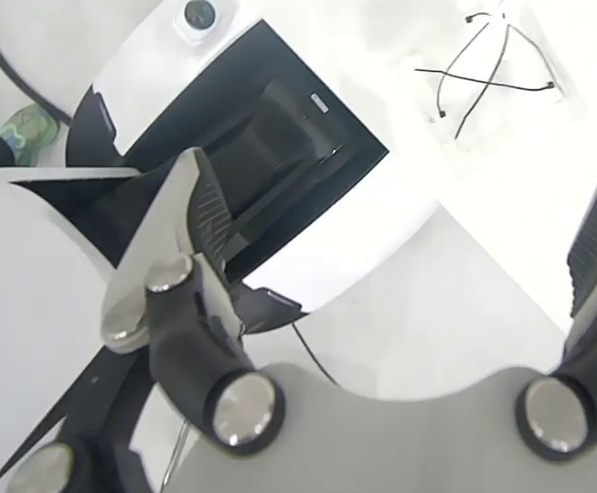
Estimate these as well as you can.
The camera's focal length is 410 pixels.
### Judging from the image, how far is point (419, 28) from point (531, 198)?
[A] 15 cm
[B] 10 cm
A

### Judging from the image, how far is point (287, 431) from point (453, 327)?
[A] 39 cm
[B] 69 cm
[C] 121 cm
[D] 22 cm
C

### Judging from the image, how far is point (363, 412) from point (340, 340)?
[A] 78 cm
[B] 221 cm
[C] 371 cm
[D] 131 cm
D

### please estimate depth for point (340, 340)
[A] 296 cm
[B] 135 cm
B

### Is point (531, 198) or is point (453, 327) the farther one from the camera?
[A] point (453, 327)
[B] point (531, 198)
A

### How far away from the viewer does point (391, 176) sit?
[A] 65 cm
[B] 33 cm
A

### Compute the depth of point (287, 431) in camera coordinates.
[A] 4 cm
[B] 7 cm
B

